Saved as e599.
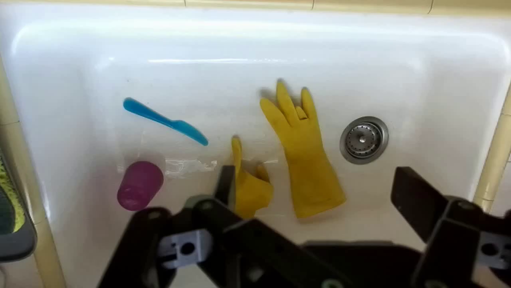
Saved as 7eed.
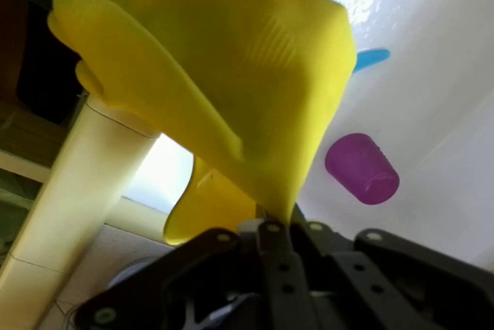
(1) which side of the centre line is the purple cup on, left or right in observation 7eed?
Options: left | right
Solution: right
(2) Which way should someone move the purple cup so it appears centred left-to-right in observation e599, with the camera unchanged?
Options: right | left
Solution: right
